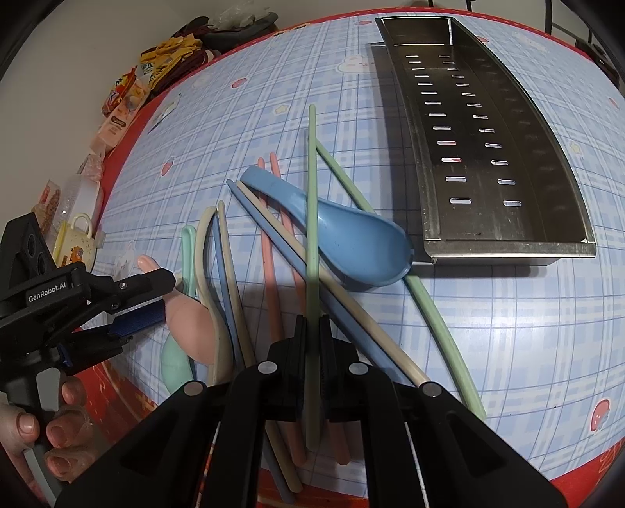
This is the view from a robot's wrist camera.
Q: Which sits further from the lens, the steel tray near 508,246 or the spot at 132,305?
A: spot at 132,305
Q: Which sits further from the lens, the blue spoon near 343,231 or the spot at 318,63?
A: spot at 318,63
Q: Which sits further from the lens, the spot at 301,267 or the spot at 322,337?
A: spot at 301,267
